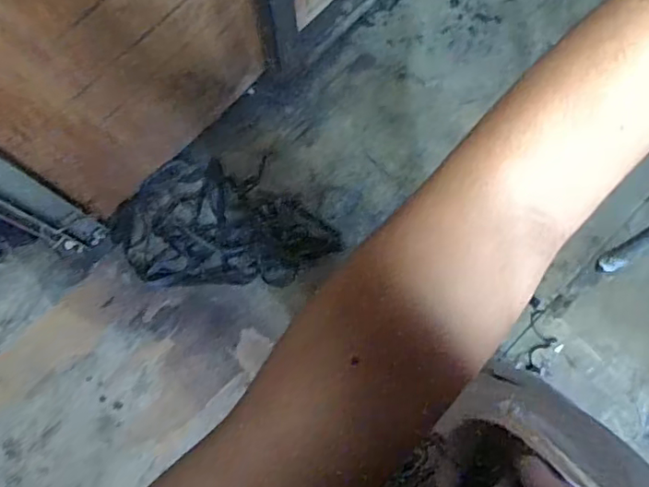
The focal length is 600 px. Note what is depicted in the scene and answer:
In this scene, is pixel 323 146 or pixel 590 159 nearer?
pixel 590 159

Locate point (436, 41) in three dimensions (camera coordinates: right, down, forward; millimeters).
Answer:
(329, -594, 1748)

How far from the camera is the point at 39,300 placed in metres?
1.535

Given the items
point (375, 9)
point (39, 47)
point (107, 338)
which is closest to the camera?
point (39, 47)

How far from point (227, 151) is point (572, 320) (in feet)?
3.378

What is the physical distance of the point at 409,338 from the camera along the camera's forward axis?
0.837 ft

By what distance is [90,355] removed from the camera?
1.503 m

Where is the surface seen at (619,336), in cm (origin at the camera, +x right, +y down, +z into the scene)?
(78.6, 24.7, 158.4)

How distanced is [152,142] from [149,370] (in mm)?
561

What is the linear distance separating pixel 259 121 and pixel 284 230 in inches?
12.84

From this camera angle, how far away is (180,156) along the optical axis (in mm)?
1562

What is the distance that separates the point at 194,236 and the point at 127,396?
43.1cm

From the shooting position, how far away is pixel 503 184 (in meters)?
0.265

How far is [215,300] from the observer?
5.051 ft

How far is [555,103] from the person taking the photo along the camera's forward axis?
0.857ft

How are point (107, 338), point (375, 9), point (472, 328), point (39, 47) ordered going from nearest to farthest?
point (472, 328) → point (39, 47) → point (107, 338) → point (375, 9)

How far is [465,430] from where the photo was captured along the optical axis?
265 millimetres

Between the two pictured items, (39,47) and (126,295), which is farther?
(126,295)

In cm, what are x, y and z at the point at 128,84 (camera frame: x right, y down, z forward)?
(-41.9, -34.0, 127.4)

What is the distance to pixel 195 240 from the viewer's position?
5.101ft

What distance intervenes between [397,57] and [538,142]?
1.559 m

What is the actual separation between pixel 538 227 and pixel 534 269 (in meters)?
0.020

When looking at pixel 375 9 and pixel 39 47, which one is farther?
pixel 375 9
